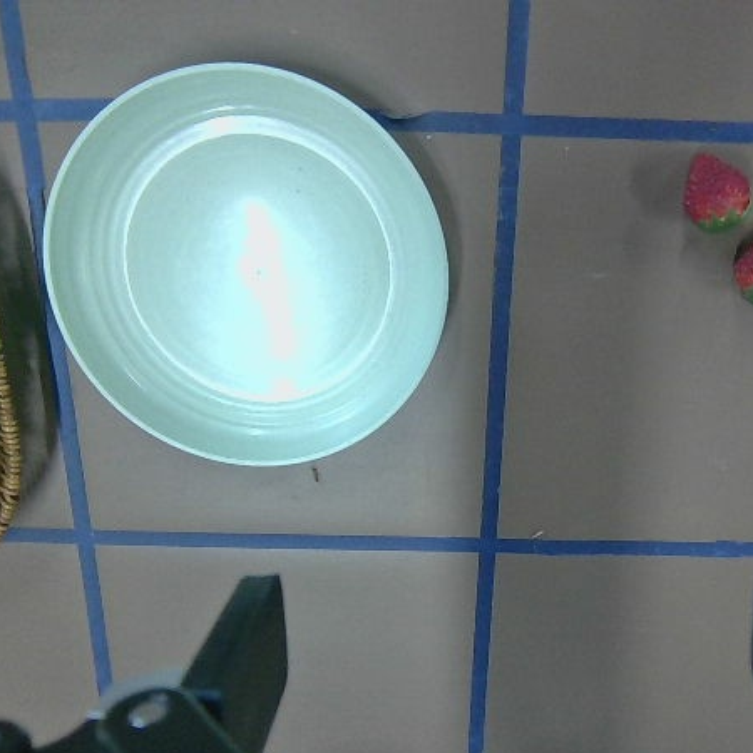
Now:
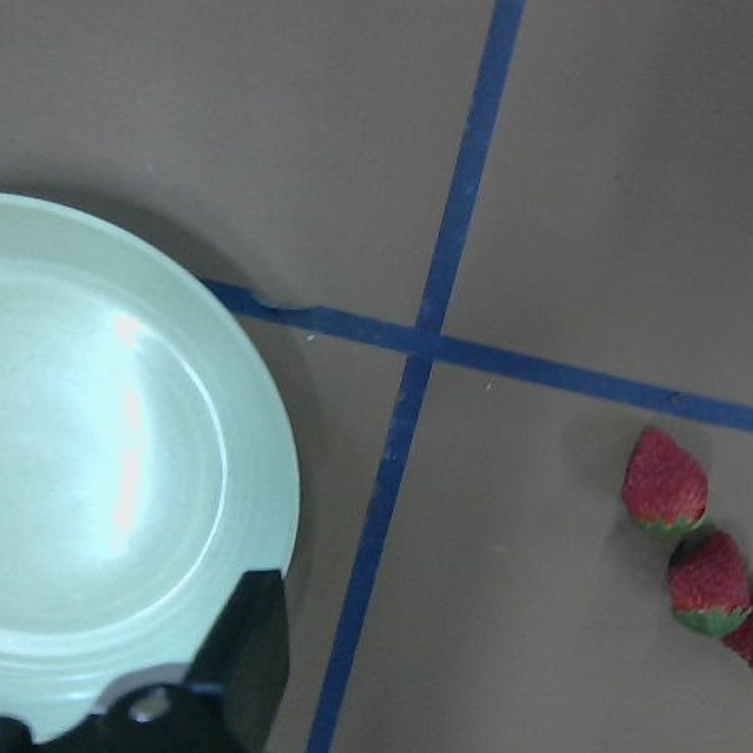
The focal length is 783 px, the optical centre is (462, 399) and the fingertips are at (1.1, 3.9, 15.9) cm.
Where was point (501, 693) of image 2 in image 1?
[622, 390]
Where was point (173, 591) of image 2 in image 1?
[369, 349]
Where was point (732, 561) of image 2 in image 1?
out of view
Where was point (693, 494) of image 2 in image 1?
[737, 190]
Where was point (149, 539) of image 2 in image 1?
[345, 312]
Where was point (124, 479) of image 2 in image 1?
[321, 269]
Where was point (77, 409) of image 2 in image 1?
[280, 222]
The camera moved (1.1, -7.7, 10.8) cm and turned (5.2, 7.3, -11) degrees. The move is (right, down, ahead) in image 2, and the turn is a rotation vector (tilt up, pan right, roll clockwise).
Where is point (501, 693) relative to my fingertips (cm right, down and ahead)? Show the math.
In image 1: (622, 390)
Lens distortion: small
With the camera's turn undone = (622, 390) rotated by (-5.2, -7.3, 11) degrees = (513, 481)
Shift in y = 481 - 693 = -212 px
Pixels from centre = 481 - 399 = 82 px
Depth = (focal length * move down - pixels from centre * move ahead) / shift = (783 * (-7.7) - 82 * 10.8) / (-212) = (-6029.1 - 885.6) / (-212) = -6914.7 / (-212) = 32.6 cm
Right of the camera = (x - centre x) * depth / focal length = (501 - 462) * 32.6 / 783 = 1.6 cm
Down from the camera = (y - centre y) * depth / focal length = (693 - 399) * 32.6 / 783 = 12.2 cm
From the fingertips = (right, down, depth) - fingertips = (1.6, 12.2, 32.6) - (1.1, 3.9, 15.9) = (0.5, 8.3, 16.7) cm
Is that point where the fingertips would close? no
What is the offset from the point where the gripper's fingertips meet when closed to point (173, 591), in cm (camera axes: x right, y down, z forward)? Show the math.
In image 1: (369, 349)
Lens distortion: small
With the camera's turn undone = (369, 349) rotated by (-5.2, -7.3, 11) degrees = (271, 393)
Shift in y = 393 - 591 = -198 px
Pixels from centre = 393 - 399 = -6 px
Depth = (focal length * move down - pixels from centre * move ahead) / shift = (783 * (-7.7) - (-6) * 10.8) / (-198) = (-6029.1 - (-64.8)) / (-198) = -5964.3 / (-198) = 30.1 cm
Right of the camera = (x - centre x) * depth / focal length = (173 - 462) * 30.1 / 783 = -11.1 cm
Down from the camera = (y - centre y) * depth / focal length = (591 - 399) * 30.1 / 783 = 7.4 cm
From the fingertips = (right, down, depth) - fingertips = (-11.1, 7.4, 30.1) - (1.1, 3.9, 15.9) = (-12.2, 3.5, 14.2) cm
Is that point where the fingertips would close? no
